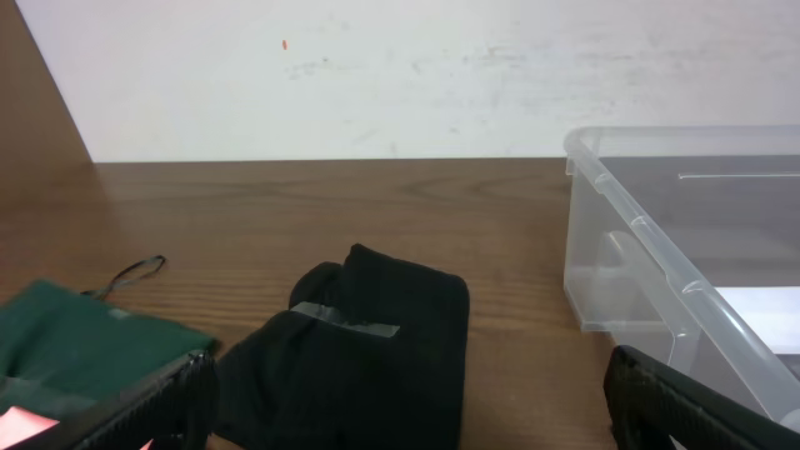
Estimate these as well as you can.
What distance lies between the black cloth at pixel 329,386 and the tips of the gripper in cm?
approx 14.8 centimetres
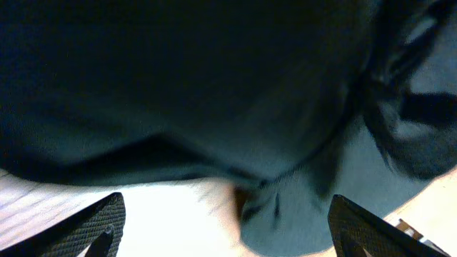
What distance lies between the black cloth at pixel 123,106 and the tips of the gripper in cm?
approx 6.1 centimetres
